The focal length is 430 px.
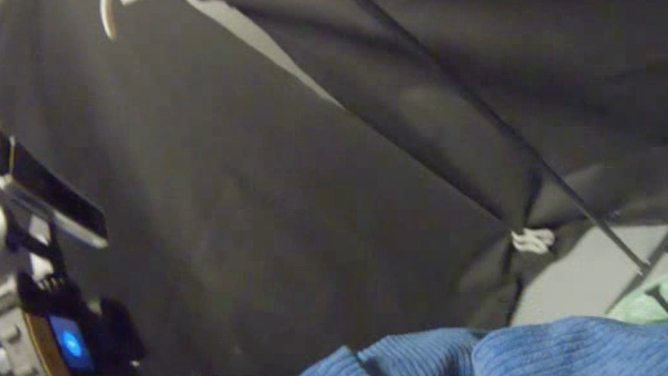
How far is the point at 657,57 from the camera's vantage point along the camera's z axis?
1.569 ft

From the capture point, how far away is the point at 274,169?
104.6 centimetres

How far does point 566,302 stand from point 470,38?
2.686ft

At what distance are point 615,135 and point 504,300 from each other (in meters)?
0.666

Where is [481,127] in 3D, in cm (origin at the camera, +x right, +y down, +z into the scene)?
(28.8, -14.0, 78.4)

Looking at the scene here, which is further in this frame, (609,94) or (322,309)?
(322,309)

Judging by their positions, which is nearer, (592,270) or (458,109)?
(458,109)

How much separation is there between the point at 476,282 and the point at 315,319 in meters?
0.474

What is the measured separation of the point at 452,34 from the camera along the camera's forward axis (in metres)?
0.639

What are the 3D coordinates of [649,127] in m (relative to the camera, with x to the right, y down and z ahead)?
(0.566, -0.142, 0.598)

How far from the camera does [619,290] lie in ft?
2.636

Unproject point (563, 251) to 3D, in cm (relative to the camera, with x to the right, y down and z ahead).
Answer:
(63.0, 20.4, 101.2)

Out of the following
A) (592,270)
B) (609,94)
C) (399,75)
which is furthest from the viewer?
(592,270)

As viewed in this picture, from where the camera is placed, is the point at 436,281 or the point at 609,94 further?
the point at 436,281

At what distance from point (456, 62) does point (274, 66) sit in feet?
1.203

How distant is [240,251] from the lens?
100.5 cm

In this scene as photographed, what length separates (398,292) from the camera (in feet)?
3.698

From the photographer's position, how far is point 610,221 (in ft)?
2.744

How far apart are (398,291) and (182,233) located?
0.613 m

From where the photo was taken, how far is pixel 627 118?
1.999 ft

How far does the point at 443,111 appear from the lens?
0.788 m

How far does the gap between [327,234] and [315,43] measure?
1.756 ft

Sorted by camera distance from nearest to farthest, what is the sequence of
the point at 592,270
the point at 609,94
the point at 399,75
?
the point at 609,94, the point at 399,75, the point at 592,270
